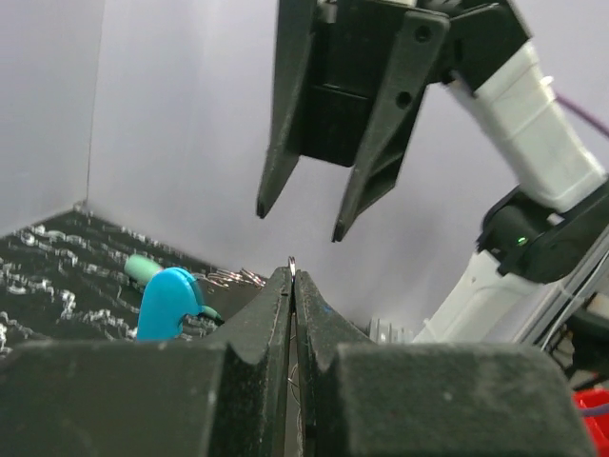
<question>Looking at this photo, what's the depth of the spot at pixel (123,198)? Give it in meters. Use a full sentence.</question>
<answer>The camera sees the spot at pixel (123,198) at a depth of 0.881 meters.</answer>
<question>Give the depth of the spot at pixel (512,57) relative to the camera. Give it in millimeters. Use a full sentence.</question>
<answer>From the viewpoint of this photo, the spot at pixel (512,57) is 289 millimeters away.</answer>
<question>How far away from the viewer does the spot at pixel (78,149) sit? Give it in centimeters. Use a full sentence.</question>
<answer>The z-distance from the camera to the spot at pixel (78,149) is 82.1 centimeters.</answer>
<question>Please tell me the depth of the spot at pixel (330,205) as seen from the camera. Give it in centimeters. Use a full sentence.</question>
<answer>The z-distance from the camera to the spot at pixel (330,205) is 76.3 centimeters.</answer>
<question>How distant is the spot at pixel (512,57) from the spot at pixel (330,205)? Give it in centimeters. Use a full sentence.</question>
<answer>The 3D distance between the spot at pixel (330,205) and the spot at pixel (512,57) comes to 49.2 centimeters.</answer>
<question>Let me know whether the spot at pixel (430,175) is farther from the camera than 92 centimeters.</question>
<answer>no</answer>
